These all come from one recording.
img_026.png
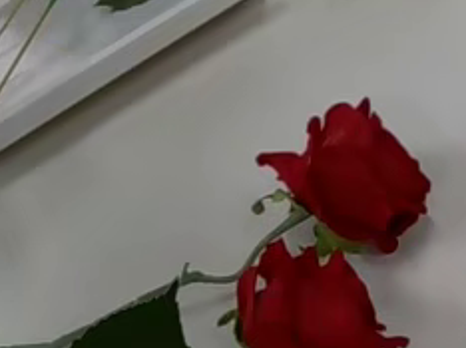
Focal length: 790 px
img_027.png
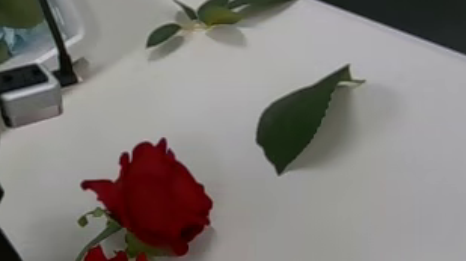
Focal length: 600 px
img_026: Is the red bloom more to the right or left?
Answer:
Right.
